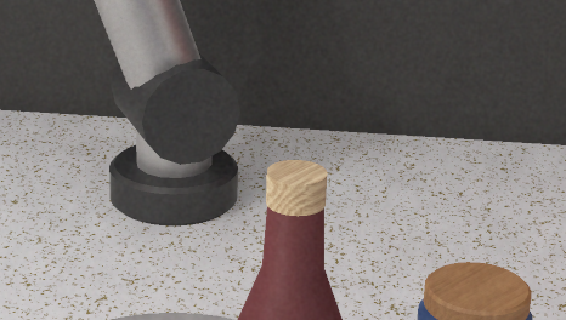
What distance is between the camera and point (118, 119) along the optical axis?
1.33 meters

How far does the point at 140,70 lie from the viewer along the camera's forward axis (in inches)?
42.75

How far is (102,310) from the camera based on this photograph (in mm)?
995

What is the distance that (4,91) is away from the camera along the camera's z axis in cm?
133.5

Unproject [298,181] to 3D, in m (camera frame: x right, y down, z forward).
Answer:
(0.007, 0.010, 0.663)

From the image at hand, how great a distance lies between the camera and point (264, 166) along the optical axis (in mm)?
1240

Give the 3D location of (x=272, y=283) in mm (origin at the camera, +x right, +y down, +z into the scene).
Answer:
(-5, 62, 684)

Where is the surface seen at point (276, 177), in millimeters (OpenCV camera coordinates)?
(-3, 9, 666)

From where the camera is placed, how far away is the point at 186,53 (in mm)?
1092

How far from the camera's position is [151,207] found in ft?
3.66

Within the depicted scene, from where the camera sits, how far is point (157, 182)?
44.05 inches

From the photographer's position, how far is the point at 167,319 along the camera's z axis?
0.96 m
